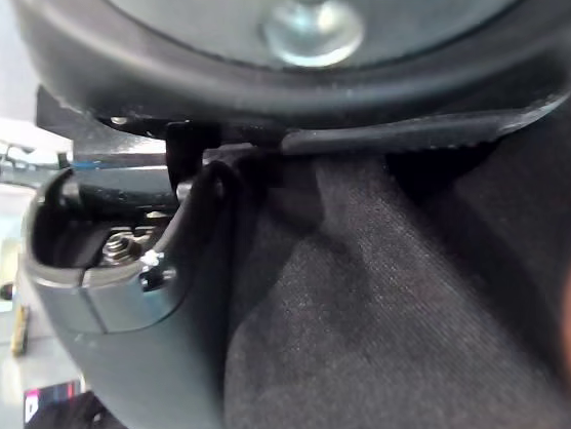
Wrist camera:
camera-nearest of the spot at (407, 392) and the spot at (285, 155): spot at (407, 392)
the spot at (285, 155) to the black cloth at (407, 297) straight line (centimeters): 4.2
the spot at (343, 222) rearward offset from the spot at (373, 81) (centimeters): 2.3
lens-to-black cloth at (407, 297) distance (centimeters): 5.9
measured depth of the spot at (482, 260) (centimeters): 6.5
the spot at (93, 231) distance to camera (centimeters): 7.0
